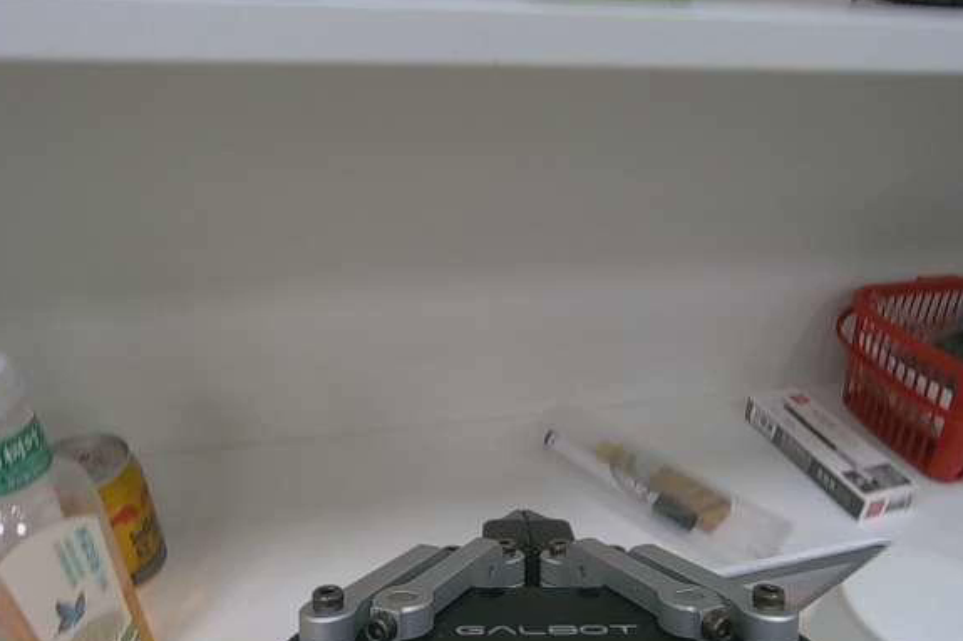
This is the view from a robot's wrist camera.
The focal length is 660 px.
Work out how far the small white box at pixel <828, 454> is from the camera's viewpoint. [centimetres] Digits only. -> 54.4
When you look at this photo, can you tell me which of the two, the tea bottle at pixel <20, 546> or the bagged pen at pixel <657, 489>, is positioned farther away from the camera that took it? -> bagged pen
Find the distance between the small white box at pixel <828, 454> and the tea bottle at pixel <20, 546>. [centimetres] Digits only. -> 55.1
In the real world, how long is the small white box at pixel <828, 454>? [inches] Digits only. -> 5.8
